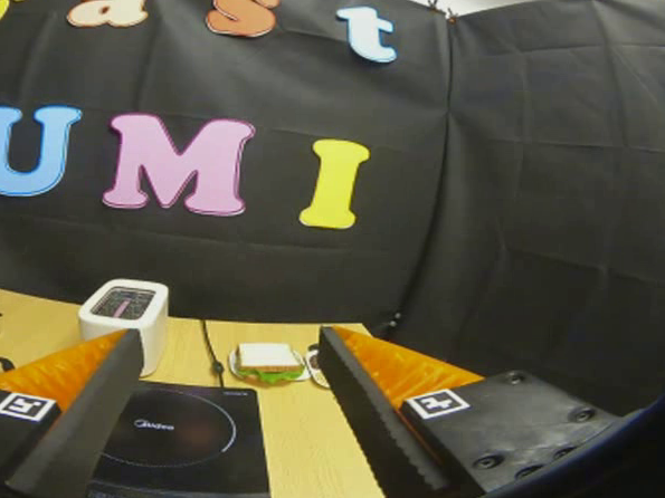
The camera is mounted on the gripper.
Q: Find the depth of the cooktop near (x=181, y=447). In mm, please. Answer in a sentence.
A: The range from the camera to the cooktop near (x=181, y=447) is 311 millimeters.
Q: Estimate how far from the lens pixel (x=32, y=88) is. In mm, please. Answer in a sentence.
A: The distance from the camera to pixel (x=32, y=88) is 541 millimeters.
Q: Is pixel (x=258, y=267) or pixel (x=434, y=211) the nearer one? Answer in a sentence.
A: Looking at pixel (x=258, y=267) and pixel (x=434, y=211), the camera sits closer to pixel (x=258, y=267).
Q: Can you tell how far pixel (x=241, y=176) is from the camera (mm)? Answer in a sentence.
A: From the viewpoint of this photo, pixel (x=241, y=176) is 824 millimeters away.
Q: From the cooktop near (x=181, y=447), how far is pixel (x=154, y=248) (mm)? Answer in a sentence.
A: The cooktop near (x=181, y=447) and pixel (x=154, y=248) are 647 millimeters apart.
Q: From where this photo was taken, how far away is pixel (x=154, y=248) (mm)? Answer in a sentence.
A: The z-distance from the camera to pixel (x=154, y=248) is 805 millimeters.
